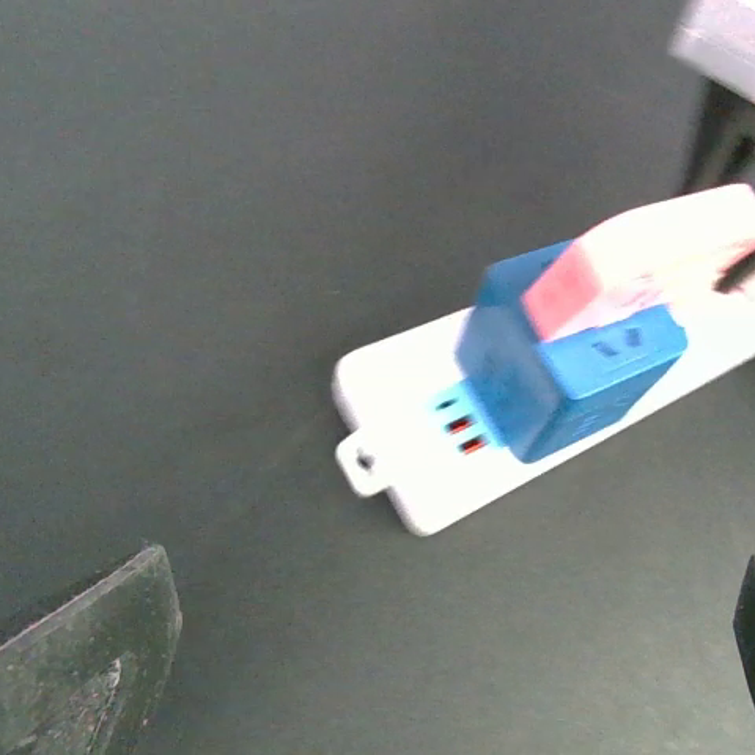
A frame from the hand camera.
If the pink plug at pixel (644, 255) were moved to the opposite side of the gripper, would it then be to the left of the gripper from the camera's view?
Yes.
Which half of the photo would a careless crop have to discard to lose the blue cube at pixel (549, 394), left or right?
Right.
